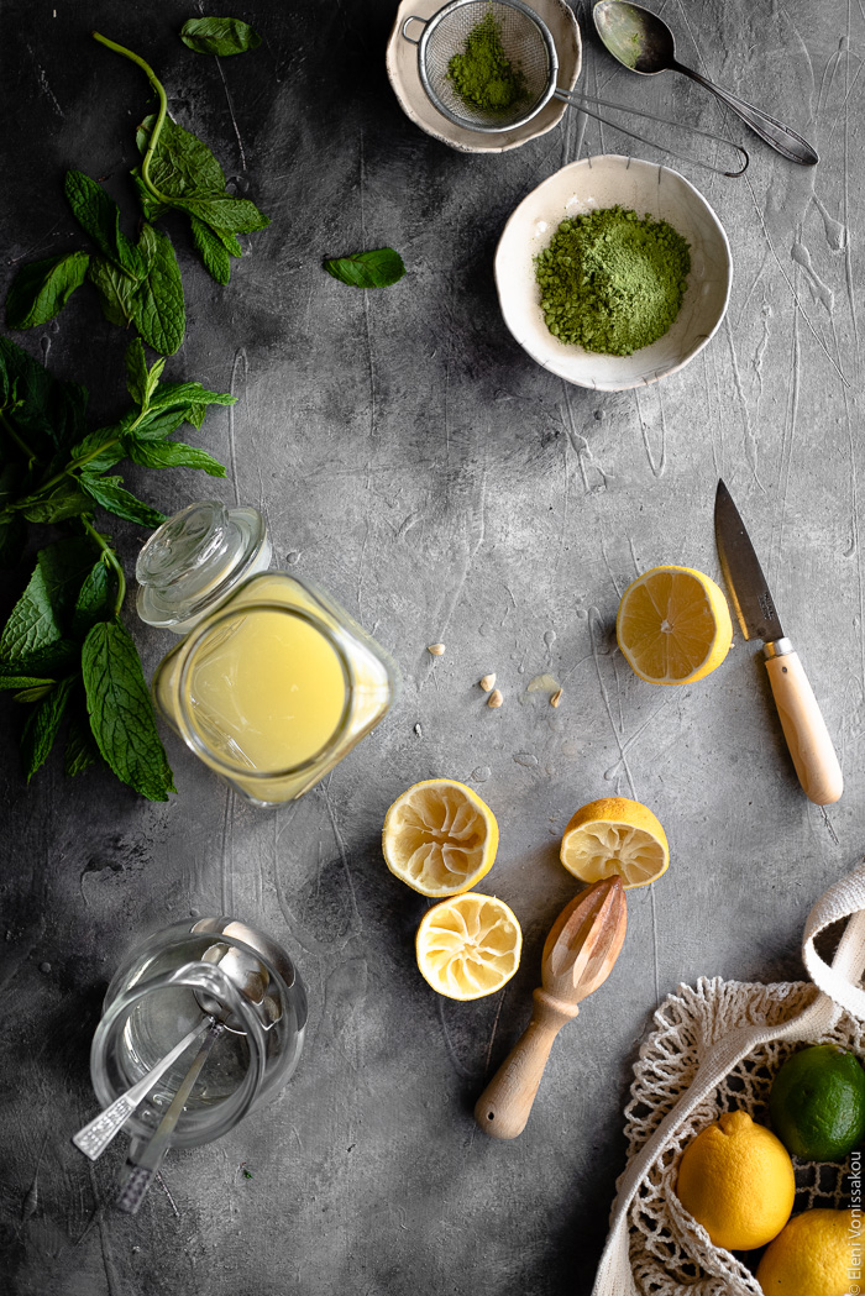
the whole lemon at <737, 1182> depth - 585 mm
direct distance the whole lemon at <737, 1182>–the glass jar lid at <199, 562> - 416 mm
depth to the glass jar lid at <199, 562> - 582 mm
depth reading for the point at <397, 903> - 642 mm
